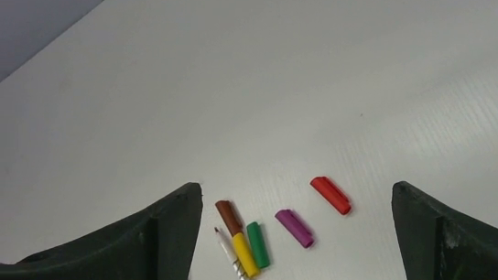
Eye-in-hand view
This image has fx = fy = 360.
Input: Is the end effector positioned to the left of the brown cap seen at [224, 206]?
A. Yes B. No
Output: B
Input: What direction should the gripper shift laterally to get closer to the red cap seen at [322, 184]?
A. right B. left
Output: A
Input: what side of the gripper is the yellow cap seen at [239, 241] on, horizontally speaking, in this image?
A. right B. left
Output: B
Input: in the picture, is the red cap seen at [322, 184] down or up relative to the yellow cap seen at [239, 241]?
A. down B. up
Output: B
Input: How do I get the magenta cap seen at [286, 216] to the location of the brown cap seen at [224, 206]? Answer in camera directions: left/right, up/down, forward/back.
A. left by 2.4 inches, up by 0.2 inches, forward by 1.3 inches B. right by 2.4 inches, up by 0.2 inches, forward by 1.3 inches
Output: A
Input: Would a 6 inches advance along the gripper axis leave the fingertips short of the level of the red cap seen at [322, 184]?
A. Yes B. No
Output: B
